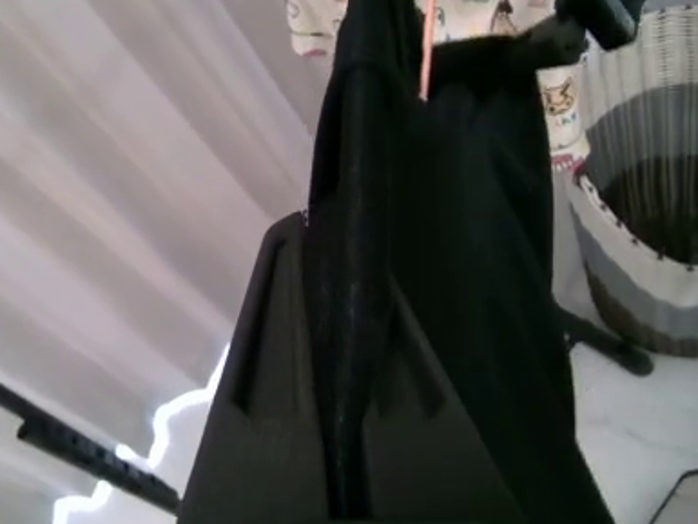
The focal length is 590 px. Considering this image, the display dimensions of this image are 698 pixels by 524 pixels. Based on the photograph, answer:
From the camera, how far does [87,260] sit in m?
1.251

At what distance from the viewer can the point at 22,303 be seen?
1199 millimetres

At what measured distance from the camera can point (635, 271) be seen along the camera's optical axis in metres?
0.913

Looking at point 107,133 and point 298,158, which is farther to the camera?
point 298,158

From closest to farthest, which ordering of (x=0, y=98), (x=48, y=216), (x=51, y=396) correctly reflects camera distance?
(x=0, y=98)
(x=48, y=216)
(x=51, y=396)

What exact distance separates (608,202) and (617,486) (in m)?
0.545

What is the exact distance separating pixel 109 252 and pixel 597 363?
3.432 ft

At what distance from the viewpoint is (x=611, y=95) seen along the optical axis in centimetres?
115.7

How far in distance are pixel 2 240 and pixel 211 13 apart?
0.637 m

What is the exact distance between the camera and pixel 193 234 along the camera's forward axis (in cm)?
139.8

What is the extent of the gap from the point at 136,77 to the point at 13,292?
20.84 inches

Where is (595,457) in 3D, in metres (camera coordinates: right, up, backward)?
(0.441, -0.355, -1.143)

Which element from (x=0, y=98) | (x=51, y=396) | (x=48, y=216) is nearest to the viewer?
(x=0, y=98)

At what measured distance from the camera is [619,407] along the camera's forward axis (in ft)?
3.877

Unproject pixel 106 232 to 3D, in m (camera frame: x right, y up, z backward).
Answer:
(-0.539, 0.064, -1.255)

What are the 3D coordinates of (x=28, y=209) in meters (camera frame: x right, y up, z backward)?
(-0.653, 0.107, -1.124)

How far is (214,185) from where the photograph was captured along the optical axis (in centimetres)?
137.3

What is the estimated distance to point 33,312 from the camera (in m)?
1.222

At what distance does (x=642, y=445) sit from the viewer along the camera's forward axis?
1.131m

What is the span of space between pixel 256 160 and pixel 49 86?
0.512 meters

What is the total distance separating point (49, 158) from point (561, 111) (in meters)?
0.927

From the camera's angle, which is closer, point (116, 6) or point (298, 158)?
point (116, 6)
